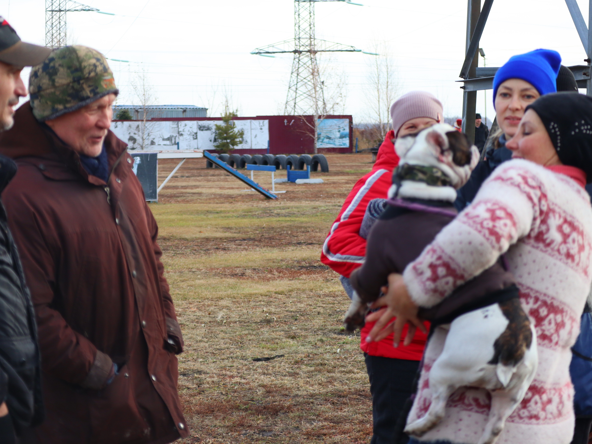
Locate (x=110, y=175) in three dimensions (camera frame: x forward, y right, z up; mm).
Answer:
(2281, -681, 172)

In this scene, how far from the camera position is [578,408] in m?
2.03

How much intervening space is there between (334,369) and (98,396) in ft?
9.84

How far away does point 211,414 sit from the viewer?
13.5ft

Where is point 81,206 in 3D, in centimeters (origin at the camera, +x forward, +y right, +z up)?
(212, -73, 5)

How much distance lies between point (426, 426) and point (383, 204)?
1.00 metres

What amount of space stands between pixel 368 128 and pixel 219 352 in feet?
187

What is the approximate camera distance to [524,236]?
4.77 feet

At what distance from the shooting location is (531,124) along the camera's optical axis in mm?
1641

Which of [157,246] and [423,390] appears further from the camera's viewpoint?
[157,246]

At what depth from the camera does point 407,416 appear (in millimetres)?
1580

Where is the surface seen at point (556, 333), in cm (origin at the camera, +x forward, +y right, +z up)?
(152, 64, -27)

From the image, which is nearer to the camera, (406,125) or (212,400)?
(406,125)

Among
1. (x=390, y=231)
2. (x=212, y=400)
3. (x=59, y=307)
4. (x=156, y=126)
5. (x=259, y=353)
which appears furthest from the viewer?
(x=156, y=126)

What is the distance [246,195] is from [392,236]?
17.2m

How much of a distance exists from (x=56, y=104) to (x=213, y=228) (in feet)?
33.6

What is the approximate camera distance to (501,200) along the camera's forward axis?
1.37 meters

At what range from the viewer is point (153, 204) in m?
16.1

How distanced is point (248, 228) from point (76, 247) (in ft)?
33.4

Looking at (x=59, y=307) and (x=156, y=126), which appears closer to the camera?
(x=59, y=307)

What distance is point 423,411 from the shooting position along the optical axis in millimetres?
1498

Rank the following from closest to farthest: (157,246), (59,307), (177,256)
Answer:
(59,307)
(157,246)
(177,256)

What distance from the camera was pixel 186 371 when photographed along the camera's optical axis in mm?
4893
